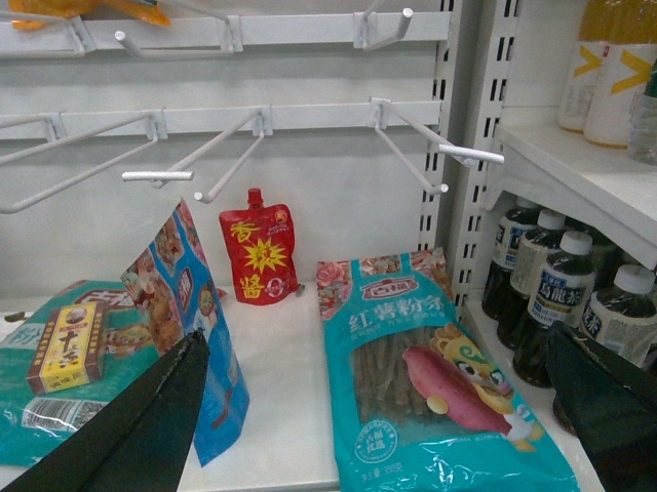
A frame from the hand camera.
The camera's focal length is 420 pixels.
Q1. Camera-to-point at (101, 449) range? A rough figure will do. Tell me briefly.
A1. Somewhere near 0.06 m.

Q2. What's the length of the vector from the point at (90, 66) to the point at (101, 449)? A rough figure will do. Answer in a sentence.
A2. My estimate is 0.56 m.

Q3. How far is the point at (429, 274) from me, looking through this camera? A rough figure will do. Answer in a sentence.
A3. It's about 0.60 m away.

